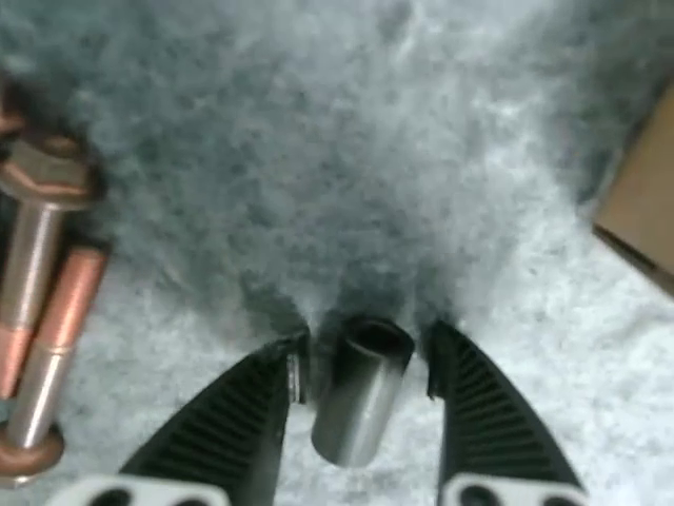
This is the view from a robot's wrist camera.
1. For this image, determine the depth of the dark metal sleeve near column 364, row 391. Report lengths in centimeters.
10.3 cm
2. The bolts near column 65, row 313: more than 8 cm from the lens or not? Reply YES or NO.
YES
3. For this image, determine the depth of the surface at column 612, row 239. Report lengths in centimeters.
9.2 cm
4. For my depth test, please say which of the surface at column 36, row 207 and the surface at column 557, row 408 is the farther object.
the surface at column 557, row 408
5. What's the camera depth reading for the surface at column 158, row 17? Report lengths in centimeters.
8.5 cm
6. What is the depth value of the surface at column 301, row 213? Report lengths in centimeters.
10.0 cm
